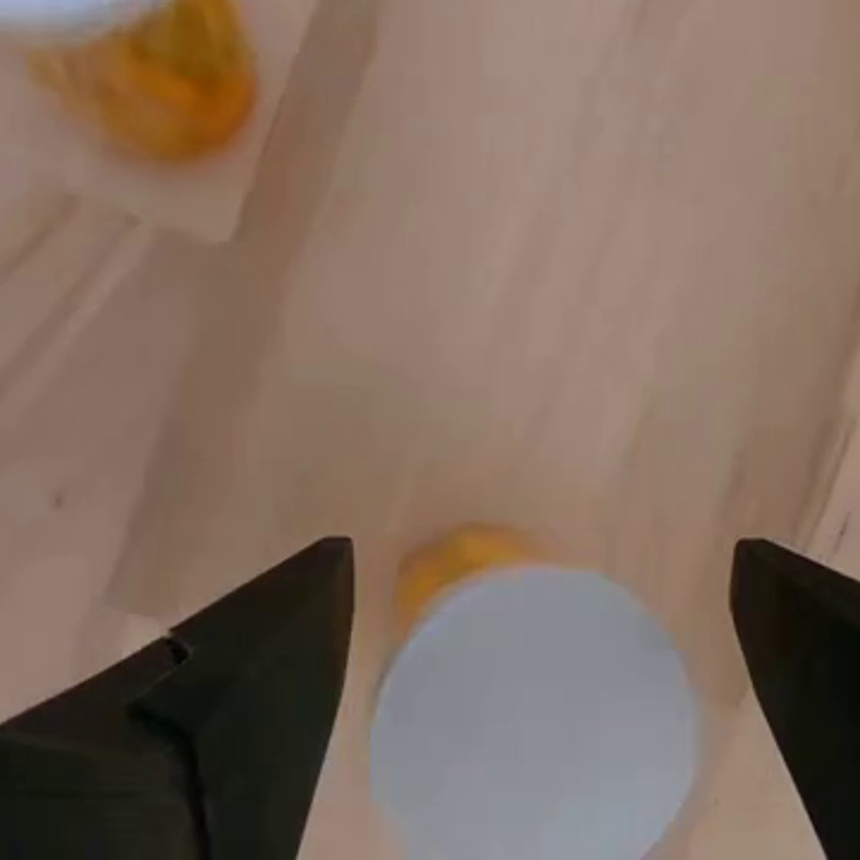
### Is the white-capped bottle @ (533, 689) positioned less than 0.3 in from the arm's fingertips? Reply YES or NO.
NO

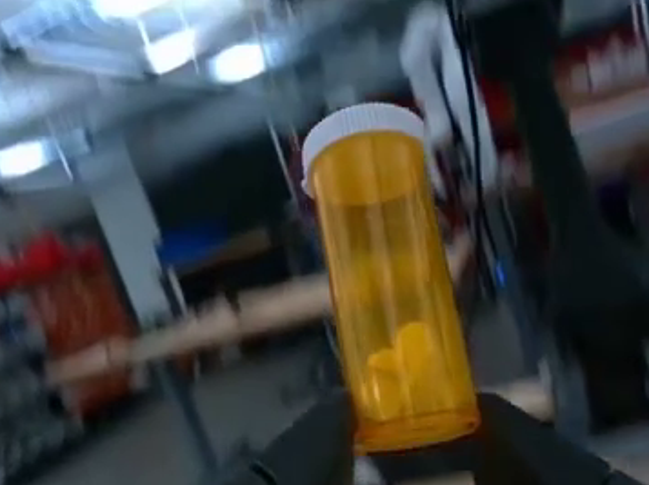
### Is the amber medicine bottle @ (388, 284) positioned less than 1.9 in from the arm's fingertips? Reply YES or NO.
YES

